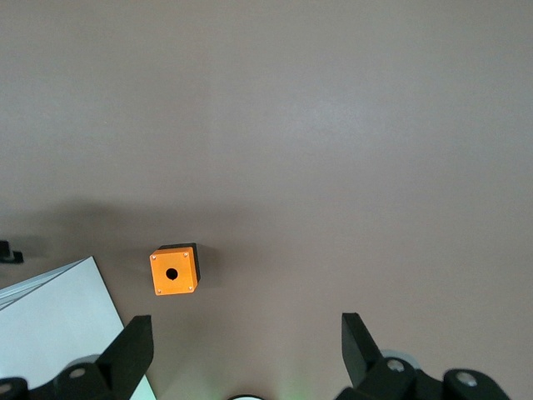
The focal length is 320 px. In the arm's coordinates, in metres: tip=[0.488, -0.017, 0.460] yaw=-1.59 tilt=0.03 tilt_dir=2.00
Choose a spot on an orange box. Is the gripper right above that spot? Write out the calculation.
Orange box: pixel (175, 262)
Where the gripper would land: (267, 200)
Error right in the image ≈ -0.166 m
Error up in the image ≈ -0.100 m
Image right, in the arm's axes = (cos(yaw), sin(yaw)) = (cos(-1.59), sin(-1.59)) = (-0.019, -1.000)
Image up, in the arm's axes = (-sin(yaw), cos(yaw)) = (1.000, -0.019)
Move = error right × image right + error up × image up = -0.166 × (-0.019, -1.000) + (-0.100) × (1.000, -0.019) = (-0.097, 0.168) m
Target = tip + move = (0.488, -0.017) + (-0.097, 0.168) = (0.391, 0.151) m
Distance to move = √((-0.097)² + 0.168²) = 0.194 m
Lined up (within 0.02 m)? 0.194 ≥ 0.02, so no
